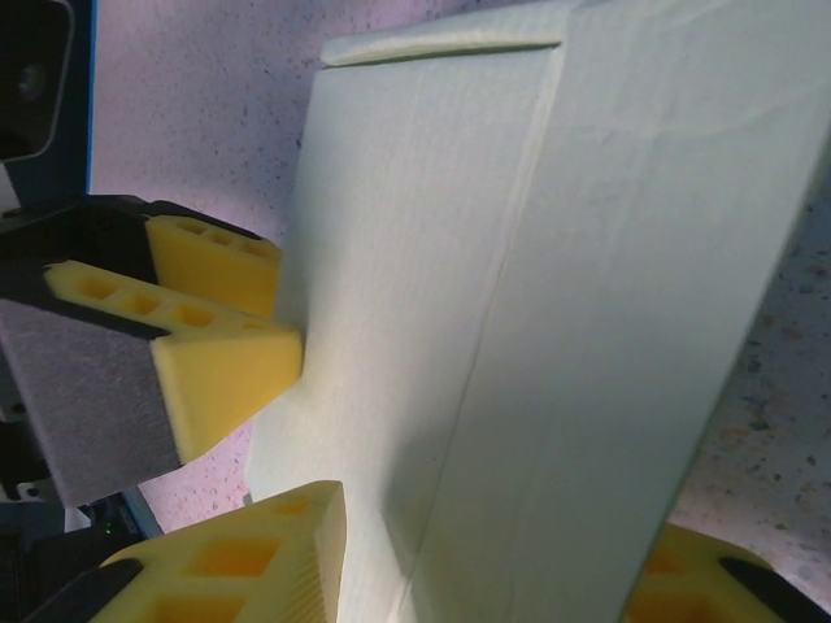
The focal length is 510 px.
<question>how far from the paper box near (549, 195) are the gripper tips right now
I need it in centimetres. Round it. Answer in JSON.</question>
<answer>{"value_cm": 6}</answer>
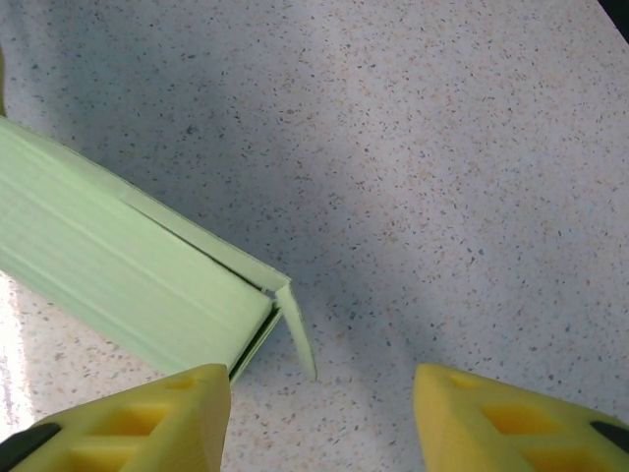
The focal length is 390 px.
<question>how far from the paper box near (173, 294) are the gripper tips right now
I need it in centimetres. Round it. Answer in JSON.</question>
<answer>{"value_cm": 6}</answer>
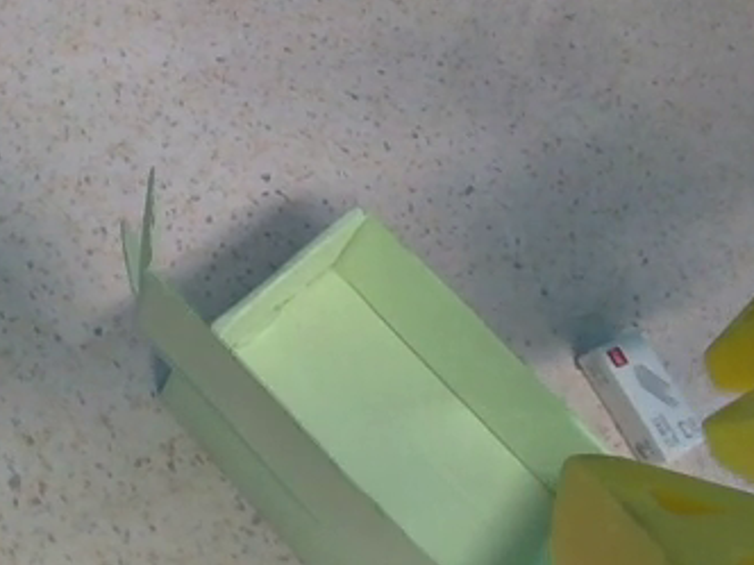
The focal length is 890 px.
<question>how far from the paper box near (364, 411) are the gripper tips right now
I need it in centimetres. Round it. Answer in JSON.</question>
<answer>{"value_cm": 27}</answer>
